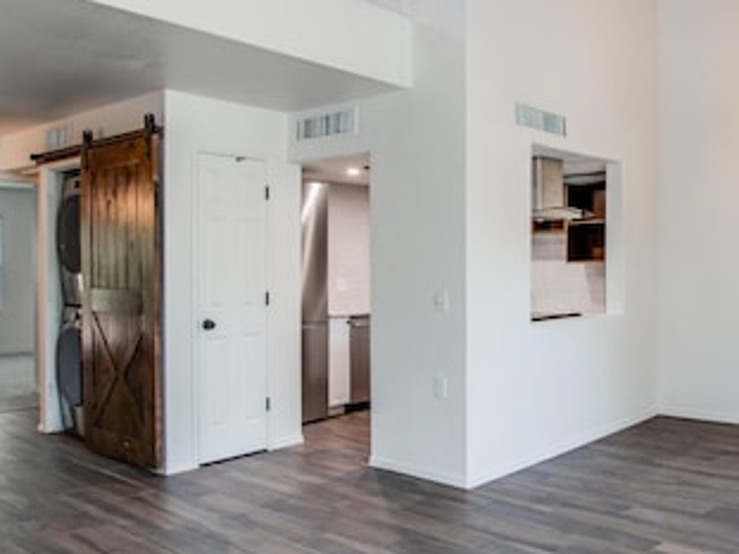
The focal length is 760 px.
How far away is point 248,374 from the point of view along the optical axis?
18.7ft

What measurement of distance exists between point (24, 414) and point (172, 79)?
401cm

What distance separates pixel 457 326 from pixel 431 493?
39.3 inches

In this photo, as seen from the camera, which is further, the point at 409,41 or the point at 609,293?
the point at 609,293

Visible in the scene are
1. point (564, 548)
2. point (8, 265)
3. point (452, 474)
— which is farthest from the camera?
point (8, 265)

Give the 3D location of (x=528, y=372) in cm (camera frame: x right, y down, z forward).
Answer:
(110, 65, 508)

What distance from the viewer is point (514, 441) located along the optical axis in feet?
16.3

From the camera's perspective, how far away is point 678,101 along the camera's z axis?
6.23 m

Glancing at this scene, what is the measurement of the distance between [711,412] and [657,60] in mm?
3108

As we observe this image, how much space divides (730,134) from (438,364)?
334cm

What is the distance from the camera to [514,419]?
16.3ft

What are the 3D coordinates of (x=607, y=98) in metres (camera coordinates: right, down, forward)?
(1.88, -1.41, 5.75)

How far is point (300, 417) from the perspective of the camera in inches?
238

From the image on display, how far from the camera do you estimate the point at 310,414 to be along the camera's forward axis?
6723mm

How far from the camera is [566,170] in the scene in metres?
6.49

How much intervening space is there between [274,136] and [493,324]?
221 centimetres

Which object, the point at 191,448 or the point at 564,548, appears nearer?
the point at 564,548

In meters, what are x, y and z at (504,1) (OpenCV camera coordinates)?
(0.89, -1.80, 4.82)

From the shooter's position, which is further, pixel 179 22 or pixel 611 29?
pixel 611 29

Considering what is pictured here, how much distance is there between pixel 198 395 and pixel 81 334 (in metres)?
1.34

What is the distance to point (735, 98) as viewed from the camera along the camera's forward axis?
590cm

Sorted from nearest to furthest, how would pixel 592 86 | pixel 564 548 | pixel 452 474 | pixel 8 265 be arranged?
pixel 564 548 → pixel 452 474 → pixel 592 86 → pixel 8 265

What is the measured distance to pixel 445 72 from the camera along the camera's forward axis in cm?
466
